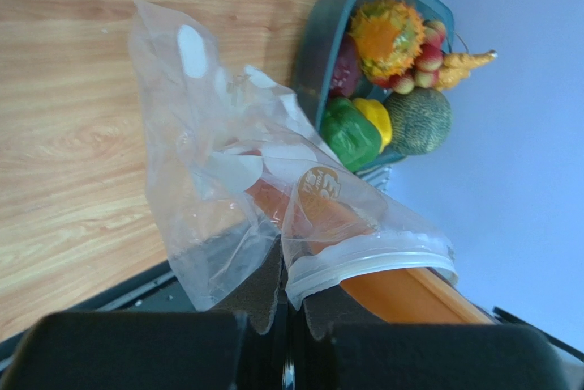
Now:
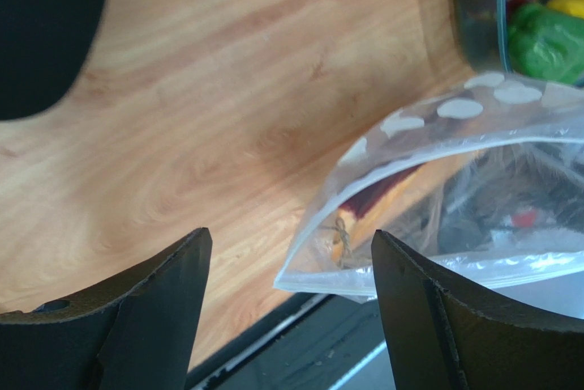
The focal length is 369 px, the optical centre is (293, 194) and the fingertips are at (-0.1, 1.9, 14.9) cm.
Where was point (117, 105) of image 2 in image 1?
out of view
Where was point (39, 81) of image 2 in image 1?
out of view
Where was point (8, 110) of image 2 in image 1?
out of view
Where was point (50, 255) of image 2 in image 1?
out of view
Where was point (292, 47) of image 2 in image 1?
[132, 51]
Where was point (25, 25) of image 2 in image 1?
out of view
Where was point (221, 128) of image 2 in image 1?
[13, 107]
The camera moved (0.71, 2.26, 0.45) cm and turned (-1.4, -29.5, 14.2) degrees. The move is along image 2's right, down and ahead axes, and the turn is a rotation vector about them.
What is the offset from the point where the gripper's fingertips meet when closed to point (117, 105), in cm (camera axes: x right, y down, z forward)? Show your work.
In image 1: out of view, so can't triangulate
Depth by eye ~ 28.3 cm
Right of the camera = (x - centre x) * depth / focal length = (117 - 293) * 28.3 / 369 = -13.5 cm
Down from the camera = (y - centre y) * depth / focal length = (105 - 194) * 28.3 / 369 = -6.8 cm
Offset = (right, down, depth) - fingertips = (-13.5, -6.8, 28.3) - (-0.1, 1.9, 14.9) = (-13.4, -8.7, 13.4) cm
If I closed now, would that point be between the fingertips? no
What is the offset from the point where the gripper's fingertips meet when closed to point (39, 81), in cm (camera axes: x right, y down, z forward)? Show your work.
In image 1: out of view, so can't triangulate
Depth by eye ~ 23.9 cm
Right of the camera ~ -16.7 cm
Down from the camera ~ -7.4 cm
Offset = (right, down, depth) - fingertips = (-16.7, -7.4, 23.9) - (-0.1, 1.9, 14.9) = (-16.6, -9.3, 9.0) cm
If I closed now, would that point be between the fingertips? no
